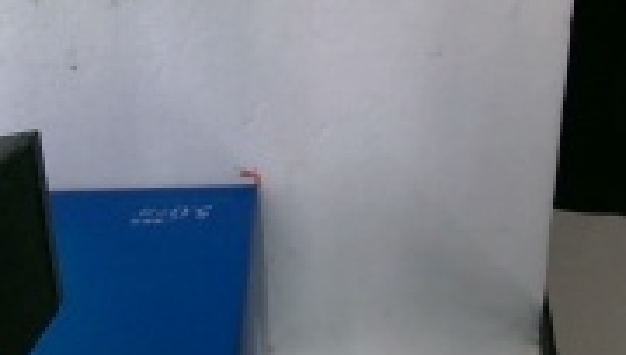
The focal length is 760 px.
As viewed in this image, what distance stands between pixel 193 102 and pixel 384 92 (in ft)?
0.282

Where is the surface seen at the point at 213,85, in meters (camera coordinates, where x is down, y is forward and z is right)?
(-0.041, 0.337, -0.044)

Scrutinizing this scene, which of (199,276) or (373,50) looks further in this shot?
(373,50)

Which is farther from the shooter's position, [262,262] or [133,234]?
[262,262]

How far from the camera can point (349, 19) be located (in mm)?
327

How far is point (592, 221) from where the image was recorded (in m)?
1.060

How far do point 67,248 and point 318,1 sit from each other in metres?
0.145

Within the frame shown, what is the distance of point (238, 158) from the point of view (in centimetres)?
35.1

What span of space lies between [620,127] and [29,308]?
386mm

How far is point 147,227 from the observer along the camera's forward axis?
1.041 feet

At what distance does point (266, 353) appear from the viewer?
38.4 centimetres

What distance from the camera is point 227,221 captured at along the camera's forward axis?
12.69 inches

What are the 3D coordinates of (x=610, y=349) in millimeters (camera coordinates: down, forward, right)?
(264, 1147, 457)

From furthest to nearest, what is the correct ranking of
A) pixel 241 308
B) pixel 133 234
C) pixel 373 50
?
pixel 373 50
pixel 133 234
pixel 241 308

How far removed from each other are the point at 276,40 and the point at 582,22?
0.176 meters

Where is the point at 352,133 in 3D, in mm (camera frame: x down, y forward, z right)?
(-20, 348, 19)

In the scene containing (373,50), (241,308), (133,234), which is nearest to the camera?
(241,308)

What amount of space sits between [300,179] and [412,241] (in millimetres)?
64

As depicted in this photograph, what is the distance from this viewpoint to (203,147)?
34.8 centimetres

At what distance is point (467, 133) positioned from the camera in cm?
35.0

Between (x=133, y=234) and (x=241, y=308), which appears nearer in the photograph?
(x=241, y=308)

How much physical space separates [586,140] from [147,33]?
0.825ft

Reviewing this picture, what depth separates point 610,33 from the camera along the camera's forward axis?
0.396 m
